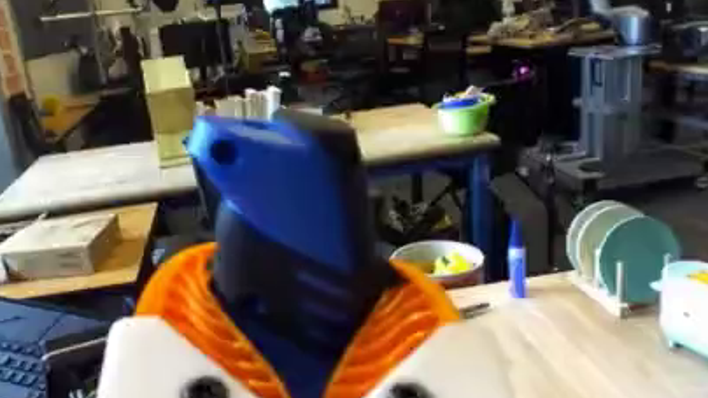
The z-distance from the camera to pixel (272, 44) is 494 cm.
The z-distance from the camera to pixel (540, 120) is 411 cm.
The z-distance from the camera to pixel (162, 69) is 236 cm.
